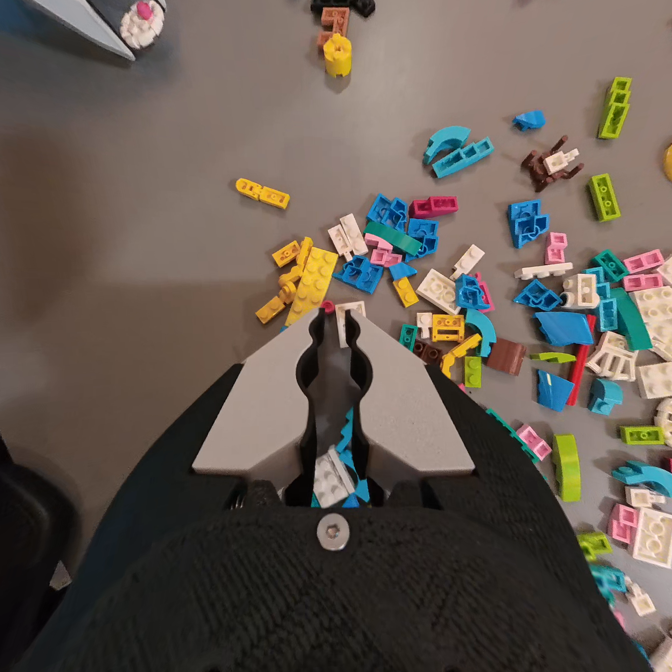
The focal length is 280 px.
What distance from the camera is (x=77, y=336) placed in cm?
17.4

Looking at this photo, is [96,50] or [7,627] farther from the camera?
[96,50]

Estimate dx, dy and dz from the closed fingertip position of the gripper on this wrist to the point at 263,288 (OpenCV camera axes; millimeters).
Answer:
(-43, -15, 13)

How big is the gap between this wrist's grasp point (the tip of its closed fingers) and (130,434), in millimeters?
141

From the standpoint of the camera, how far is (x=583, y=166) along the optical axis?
0.145 m

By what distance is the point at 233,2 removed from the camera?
0.598 feet

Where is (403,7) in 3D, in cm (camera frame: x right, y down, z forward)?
(4.1, -19.9, 17.1)

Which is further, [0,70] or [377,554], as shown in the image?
[0,70]

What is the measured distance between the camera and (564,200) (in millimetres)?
154

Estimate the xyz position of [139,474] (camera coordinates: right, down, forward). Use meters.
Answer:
(-0.044, 0.031, 0.063)

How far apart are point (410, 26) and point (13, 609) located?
0.384 meters

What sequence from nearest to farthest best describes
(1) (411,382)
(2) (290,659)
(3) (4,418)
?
(2) (290,659)
(1) (411,382)
(3) (4,418)

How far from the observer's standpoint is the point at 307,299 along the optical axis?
159mm

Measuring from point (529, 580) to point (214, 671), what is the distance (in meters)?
0.047

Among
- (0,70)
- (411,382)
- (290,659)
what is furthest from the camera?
(0,70)

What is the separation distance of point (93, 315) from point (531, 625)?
22.9 centimetres

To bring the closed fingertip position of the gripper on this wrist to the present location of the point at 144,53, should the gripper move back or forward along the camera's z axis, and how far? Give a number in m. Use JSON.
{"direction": "forward", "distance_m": 0.032}

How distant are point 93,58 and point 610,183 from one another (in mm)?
326

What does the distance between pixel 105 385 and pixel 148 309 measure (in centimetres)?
5.2

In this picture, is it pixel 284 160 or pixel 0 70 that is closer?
pixel 284 160

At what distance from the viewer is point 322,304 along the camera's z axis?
0.517ft

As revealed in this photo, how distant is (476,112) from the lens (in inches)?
6.37

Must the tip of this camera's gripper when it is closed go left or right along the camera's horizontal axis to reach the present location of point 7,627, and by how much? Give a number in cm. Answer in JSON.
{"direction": "left", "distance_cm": 16.3}

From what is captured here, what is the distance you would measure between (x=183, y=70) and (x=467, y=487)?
0.269m

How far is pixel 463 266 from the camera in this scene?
0.493 ft

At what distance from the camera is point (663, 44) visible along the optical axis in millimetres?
154

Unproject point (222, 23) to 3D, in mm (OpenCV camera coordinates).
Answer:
(-73, -202, 182)
